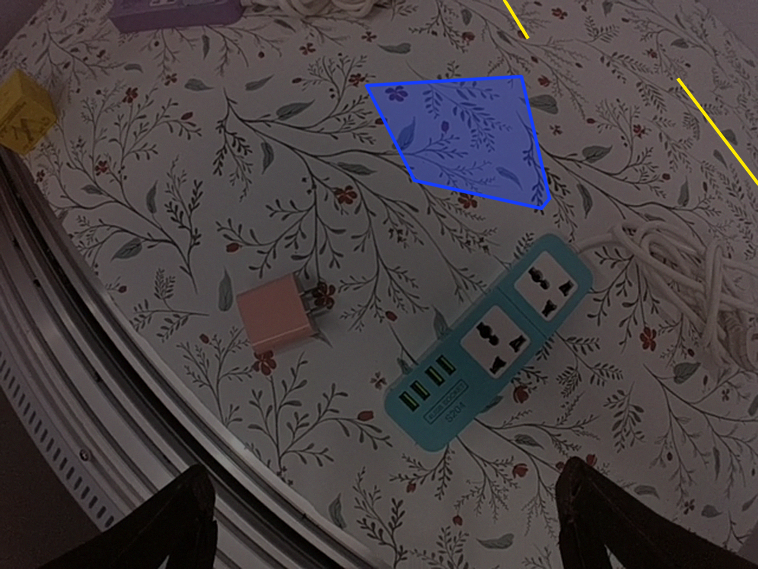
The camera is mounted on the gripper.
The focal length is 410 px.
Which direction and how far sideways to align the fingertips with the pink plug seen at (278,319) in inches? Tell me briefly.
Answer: 2.5 inches to the left, approximately.
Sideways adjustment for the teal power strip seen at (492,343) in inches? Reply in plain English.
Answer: Roughly 2.7 inches to the right for the teal power strip seen at (492,343).
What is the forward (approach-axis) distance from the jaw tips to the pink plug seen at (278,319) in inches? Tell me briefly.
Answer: Looks like 6.1 inches.
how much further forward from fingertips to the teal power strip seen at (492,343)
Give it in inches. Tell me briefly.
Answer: 5.5 inches.
